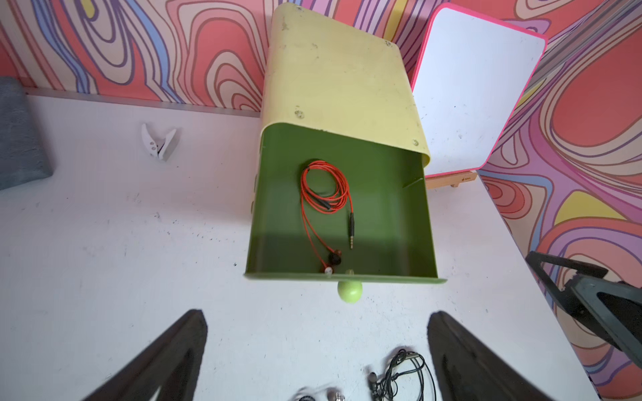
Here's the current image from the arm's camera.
**Question:** Looking at the image, is the round knob @ (x=349, y=291) situated on the gripper's left or right?
A. right
B. left
**Answer:** A

**Question:** How far is the round knob @ (x=349, y=291) in front of your fingers, counting only the gripper's forward direction?
A. 9 cm
B. 6 cm
**Answer:** A

